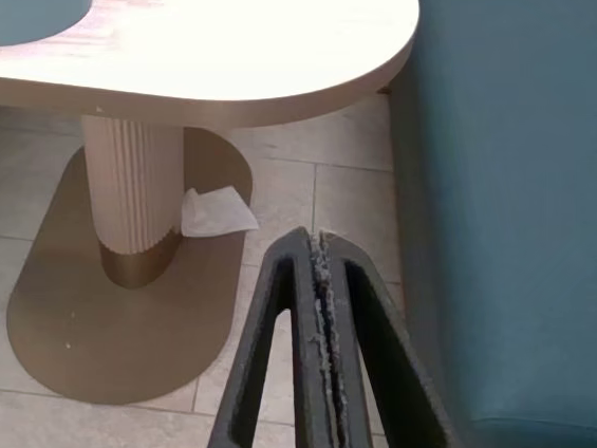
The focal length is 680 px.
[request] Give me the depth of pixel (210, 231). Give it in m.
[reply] 1.26
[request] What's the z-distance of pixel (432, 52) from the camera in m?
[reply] 1.04
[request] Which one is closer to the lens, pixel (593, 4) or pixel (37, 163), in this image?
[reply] pixel (593, 4)
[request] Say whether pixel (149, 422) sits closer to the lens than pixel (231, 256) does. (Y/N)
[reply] Y.
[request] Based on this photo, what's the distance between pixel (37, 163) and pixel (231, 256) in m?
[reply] 0.46
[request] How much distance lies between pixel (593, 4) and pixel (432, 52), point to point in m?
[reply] 0.34
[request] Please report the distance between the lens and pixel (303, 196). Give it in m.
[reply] 1.38
